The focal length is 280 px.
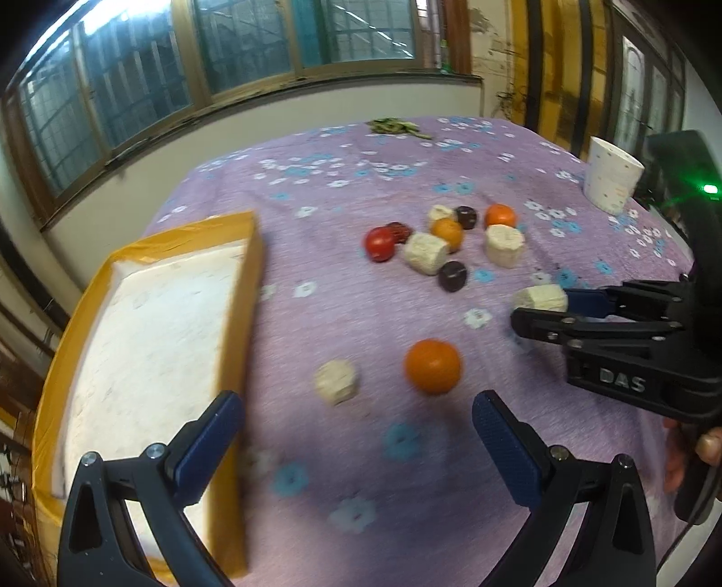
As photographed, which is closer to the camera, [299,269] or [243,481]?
[243,481]

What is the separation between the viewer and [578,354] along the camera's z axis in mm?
83

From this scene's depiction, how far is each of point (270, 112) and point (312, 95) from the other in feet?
0.647

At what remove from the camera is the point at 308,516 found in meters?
0.123

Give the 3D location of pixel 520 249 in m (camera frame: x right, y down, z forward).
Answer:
(0.143, -0.054, 0.208)

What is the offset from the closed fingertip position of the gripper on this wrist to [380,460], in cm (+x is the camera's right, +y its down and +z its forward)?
(1.4, 5.1, 1.2)

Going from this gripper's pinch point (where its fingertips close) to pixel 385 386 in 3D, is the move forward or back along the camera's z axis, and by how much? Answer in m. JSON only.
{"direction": "forward", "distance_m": 0.042}

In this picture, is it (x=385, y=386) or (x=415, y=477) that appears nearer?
(x=415, y=477)

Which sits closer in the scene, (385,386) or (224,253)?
(385,386)

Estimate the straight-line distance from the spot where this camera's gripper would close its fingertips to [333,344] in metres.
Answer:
0.069

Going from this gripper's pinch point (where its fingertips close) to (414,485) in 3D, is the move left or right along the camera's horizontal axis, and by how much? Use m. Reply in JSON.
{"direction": "right", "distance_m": 0.032}

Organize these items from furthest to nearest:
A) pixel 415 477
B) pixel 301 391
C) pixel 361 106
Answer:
pixel 361 106 > pixel 301 391 > pixel 415 477

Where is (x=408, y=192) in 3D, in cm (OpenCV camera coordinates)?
(6.4, -14.8, 31.9)

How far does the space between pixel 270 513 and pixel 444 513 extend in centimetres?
9.9

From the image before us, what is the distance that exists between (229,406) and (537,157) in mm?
611

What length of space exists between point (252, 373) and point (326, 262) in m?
0.121

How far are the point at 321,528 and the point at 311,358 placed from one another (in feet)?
0.374

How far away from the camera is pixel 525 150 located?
1.393 ft

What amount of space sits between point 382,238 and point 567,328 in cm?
16.4

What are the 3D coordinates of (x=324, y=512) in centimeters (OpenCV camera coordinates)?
(-1.8, 11.2, 12.5)

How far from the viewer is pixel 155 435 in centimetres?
15.3

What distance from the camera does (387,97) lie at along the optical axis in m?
1.006

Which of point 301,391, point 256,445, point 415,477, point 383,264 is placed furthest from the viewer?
point 383,264

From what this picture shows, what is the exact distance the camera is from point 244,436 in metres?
0.158

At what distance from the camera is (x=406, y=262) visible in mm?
241

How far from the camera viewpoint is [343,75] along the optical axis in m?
0.914

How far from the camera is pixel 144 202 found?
3.478 feet
